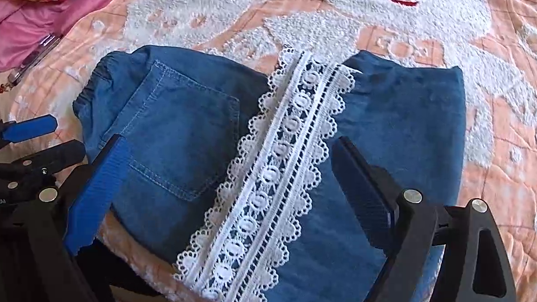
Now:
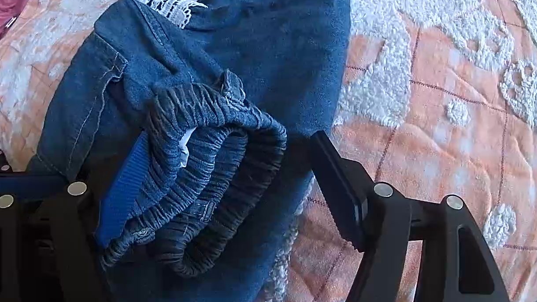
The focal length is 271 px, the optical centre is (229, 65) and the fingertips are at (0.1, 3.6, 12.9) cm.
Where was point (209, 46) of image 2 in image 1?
[368, 106]
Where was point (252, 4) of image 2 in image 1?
[404, 75]
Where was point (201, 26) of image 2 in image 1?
[362, 90]
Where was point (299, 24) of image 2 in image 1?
[440, 95]
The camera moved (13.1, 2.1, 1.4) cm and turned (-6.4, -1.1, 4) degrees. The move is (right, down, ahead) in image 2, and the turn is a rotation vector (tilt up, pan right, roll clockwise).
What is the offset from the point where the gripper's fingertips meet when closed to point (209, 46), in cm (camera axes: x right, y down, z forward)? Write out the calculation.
In image 1: (368, 106)
Lens distortion: too large to triangulate
Depth ≈ 16.3 cm
Right of the camera = (x - centre x) * depth / focal length = (209 - 229) * 16.3 / 271 = -1.2 cm
Down from the camera = (y - centre y) * depth / focal length = (46 - 65) * 16.3 / 271 = -1.1 cm
Offset = (right, down, depth) - fingertips = (-1.2, -1.1, 16.3) - (0.1, 3.6, 12.9) = (-1.3, -4.7, 3.4) cm
If I closed now, would that point be between the fingertips? no
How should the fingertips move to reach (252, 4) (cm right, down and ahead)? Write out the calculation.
In image 1: (404, 75)
Lens distortion: too large to triangulate
Depth ≈ 16.3 cm
Right of the camera = (x - centre x) * depth / focal length = (252 - 229) * 16.3 / 271 = 1.4 cm
Down from the camera = (y - centre y) * depth / focal length = (4 - 65) * 16.3 / 271 = -3.7 cm
Offset = (right, down, depth) - fingertips = (1.4, -3.7, 16.3) - (0.1, 3.6, 12.9) = (1.3, -7.3, 3.4) cm
If I closed now, would that point be between the fingertips? no
